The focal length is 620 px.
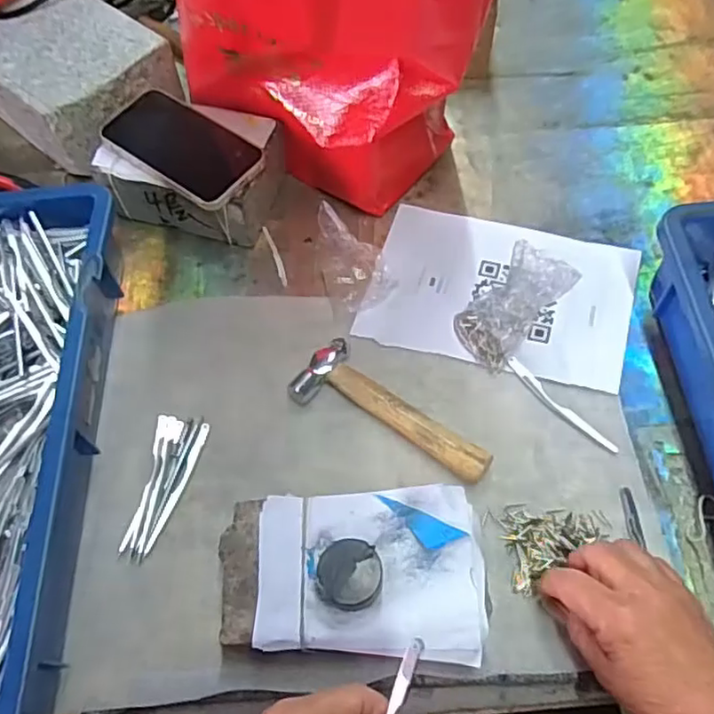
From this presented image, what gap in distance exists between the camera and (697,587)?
404mm

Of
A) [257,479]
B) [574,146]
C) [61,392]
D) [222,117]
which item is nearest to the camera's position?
[61,392]

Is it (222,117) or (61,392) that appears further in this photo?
(222,117)

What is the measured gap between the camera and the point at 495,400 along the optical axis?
1.546 feet

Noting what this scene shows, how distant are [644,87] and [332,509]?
52.4 cm

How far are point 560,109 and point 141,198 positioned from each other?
410 millimetres

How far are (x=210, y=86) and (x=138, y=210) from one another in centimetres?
12.5

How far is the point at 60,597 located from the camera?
38.0 cm

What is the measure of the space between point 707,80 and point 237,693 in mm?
683

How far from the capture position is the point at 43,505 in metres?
0.366

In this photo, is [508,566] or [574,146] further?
[574,146]

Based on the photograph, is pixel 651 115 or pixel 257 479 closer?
pixel 257 479

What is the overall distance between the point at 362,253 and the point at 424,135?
12.4cm

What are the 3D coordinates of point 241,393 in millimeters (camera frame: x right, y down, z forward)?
(-90, 29, 478)

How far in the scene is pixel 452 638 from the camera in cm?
35.6

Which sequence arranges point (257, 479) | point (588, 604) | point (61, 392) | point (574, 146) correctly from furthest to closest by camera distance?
point (574, 146) → point (257, 479) → point (61, 392) → point (588, 604)

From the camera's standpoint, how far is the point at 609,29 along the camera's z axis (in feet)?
2.229

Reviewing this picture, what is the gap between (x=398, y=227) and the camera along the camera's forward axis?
21.64 inches

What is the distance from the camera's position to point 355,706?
294mm

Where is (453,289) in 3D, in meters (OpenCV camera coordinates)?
(0.080, -0.057, 0.525)

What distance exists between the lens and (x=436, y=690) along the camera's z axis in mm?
380

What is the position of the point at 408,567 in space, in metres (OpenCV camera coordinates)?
(0.031, 0.128, 0.373)

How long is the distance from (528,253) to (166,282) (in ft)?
0.988
